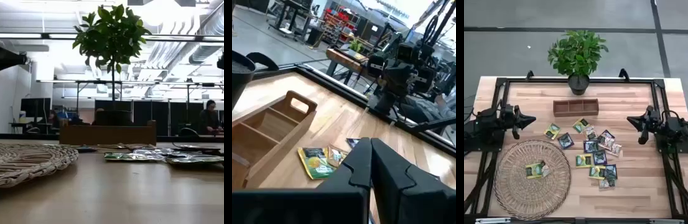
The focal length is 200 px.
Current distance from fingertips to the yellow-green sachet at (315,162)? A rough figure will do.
Looks like 25cm.
